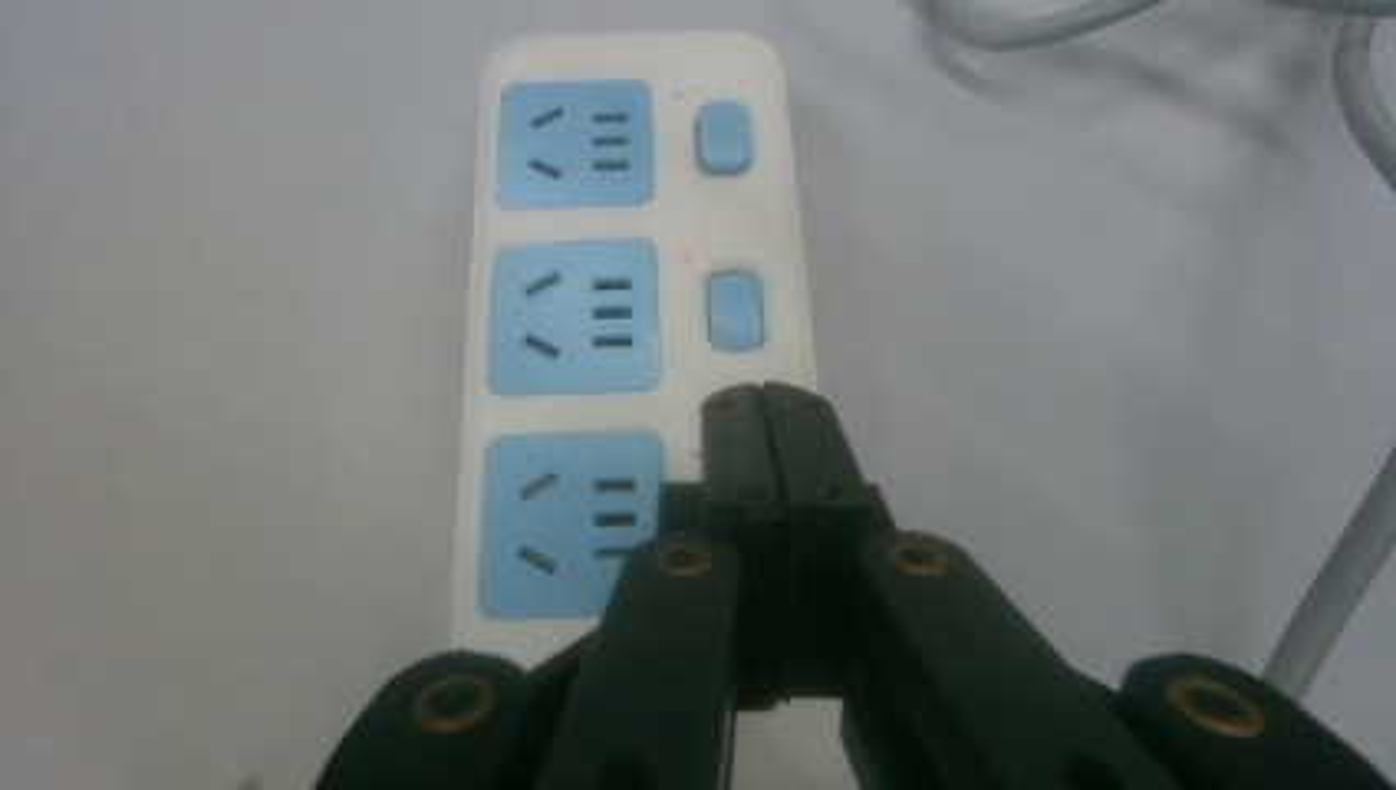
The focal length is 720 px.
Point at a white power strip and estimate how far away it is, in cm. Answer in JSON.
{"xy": [637, 261], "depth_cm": 15.1}
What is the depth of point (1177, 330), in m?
0.184
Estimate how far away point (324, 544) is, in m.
0.160
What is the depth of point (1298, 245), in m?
0.194
